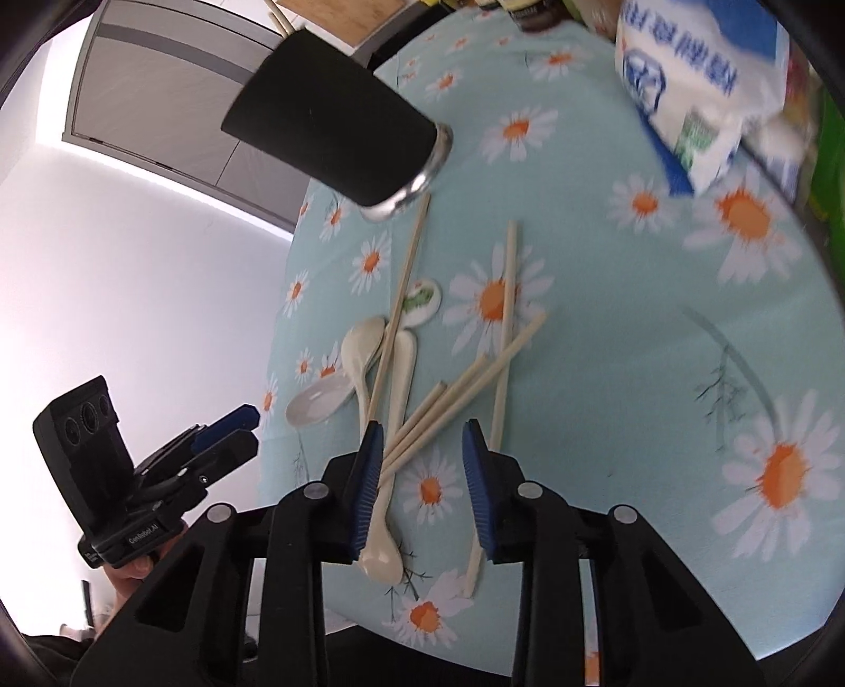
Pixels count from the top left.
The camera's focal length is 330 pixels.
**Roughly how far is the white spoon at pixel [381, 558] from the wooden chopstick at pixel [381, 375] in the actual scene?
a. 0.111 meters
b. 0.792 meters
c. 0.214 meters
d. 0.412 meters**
a.

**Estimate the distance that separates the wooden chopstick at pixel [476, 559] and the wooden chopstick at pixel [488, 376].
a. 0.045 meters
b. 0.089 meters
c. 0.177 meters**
b.

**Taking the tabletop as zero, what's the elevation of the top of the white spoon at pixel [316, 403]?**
0.030 meters

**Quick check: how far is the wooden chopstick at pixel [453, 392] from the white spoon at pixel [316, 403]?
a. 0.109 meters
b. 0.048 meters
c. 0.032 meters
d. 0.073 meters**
a.

